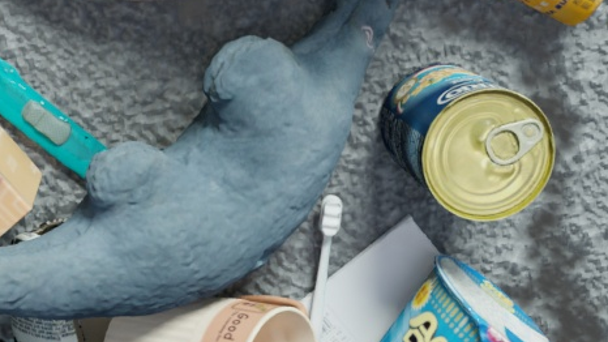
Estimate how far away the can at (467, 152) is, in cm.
71.2
